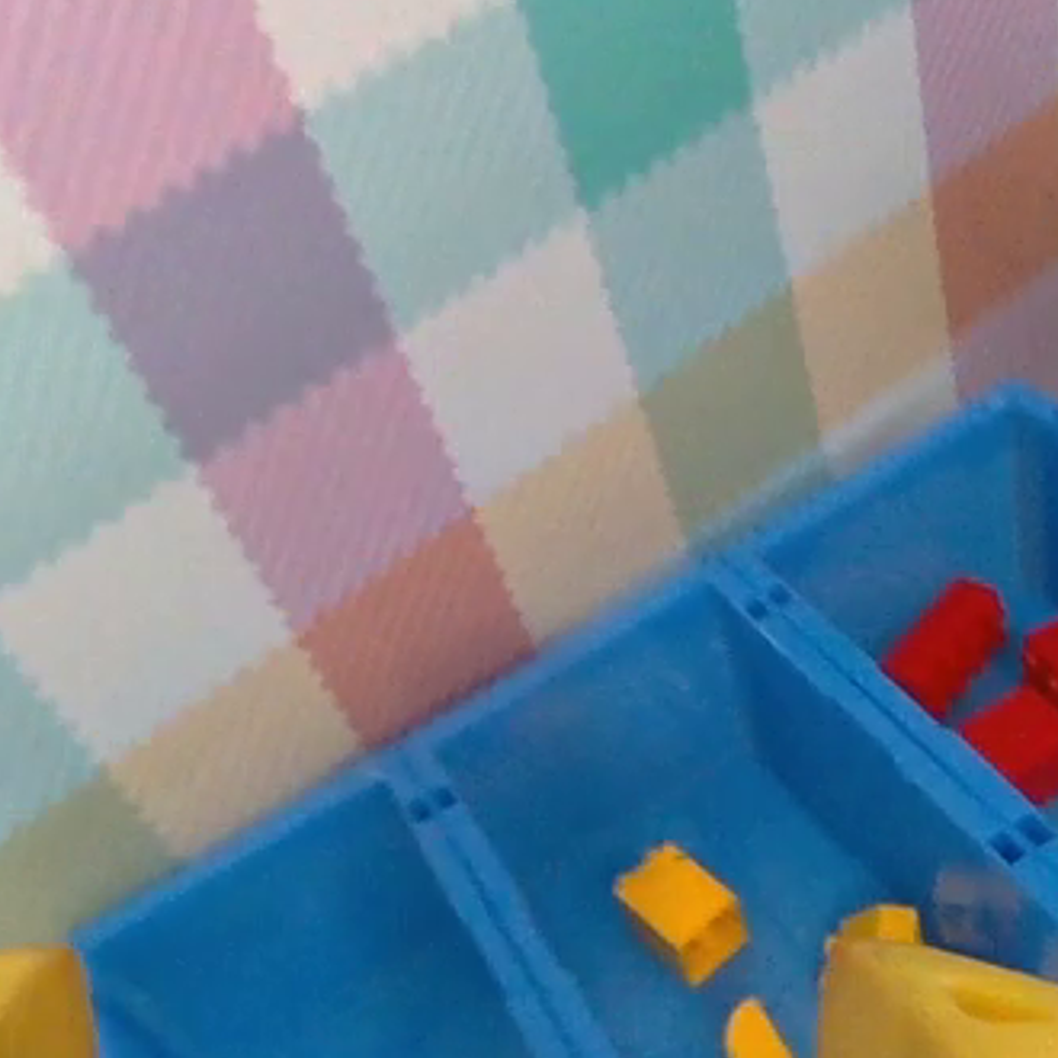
**Question:** What's the real length of the yellow-orange lego near (x=690, y=915), longest dimension, in mm?
**Answer:** roughly 50 mm

**Question:** Could you tell me the width of the yellow-orange lego near (x=690, y=915), in mm?
**Answer:** roughly 33 mm

**Question:** How far is it from the blue three-compartment plastic tray near (x=411, y=966) over to the yellow-orange lego near (x=690, y=915), in mm?
**Answer:** roughly 129 mm

**Question:** For this image, determine the depth of the yellow-orange lego near (x=690, y=915). Use mm.
**Answer:** roughly 493 mm

**Question:** The blue three-compartment plastic tray near (x=411, y=966) is how far from the camera, in mm?
**Answer:** roughly 547 mm

